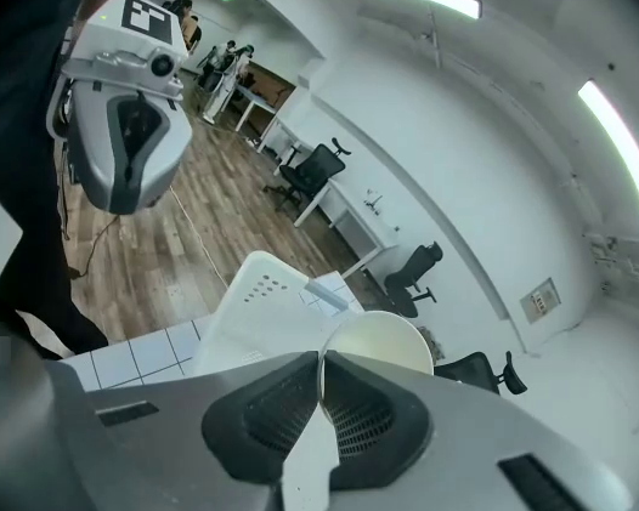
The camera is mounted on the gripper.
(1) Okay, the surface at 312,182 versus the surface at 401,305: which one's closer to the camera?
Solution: The surface at 401,305 is nearer the lens.
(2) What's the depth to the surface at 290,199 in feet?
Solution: Maybe 8.7 ft.
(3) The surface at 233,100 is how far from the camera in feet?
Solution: Looks like 12.1 ft.
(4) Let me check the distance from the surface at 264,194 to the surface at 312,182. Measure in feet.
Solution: They're about 2.3 ft apart.
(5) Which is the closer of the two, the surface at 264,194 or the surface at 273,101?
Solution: The surface at 264,194 is the nearer one.
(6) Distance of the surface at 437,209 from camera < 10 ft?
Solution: Yes.
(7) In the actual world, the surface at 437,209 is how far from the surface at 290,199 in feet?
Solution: It's about 6.8 ft.
